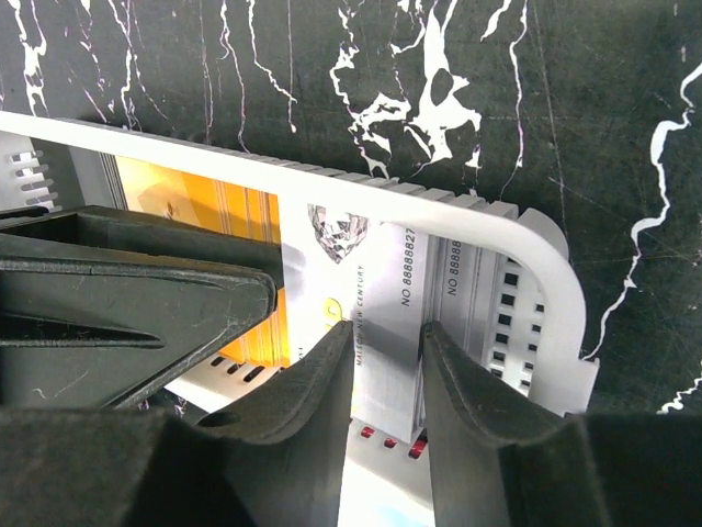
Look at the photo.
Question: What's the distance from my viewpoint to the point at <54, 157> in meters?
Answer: about 0.252 m

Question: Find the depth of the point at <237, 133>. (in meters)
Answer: about 0.187 m

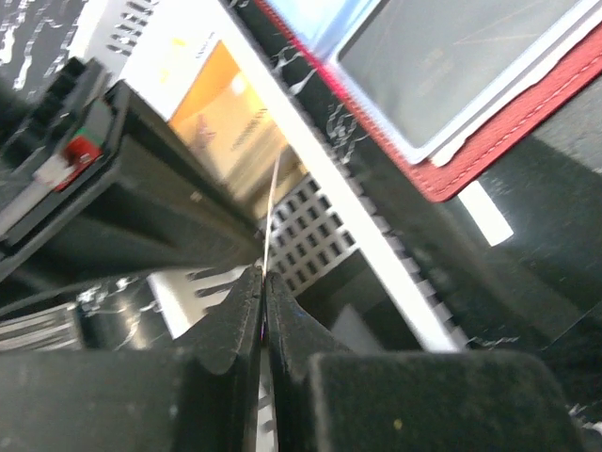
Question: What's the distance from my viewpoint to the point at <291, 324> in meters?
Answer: about 0.091 m

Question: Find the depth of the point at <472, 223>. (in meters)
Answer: about 0.148 m

